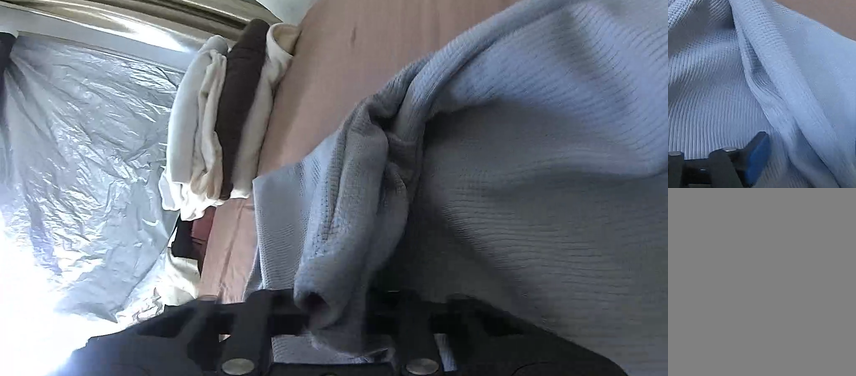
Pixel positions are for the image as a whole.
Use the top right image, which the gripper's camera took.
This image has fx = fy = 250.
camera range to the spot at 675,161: 9cm
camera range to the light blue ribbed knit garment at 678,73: 15cm
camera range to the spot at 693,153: 13cm
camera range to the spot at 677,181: 8cm
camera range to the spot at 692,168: 10cm
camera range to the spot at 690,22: 16cm
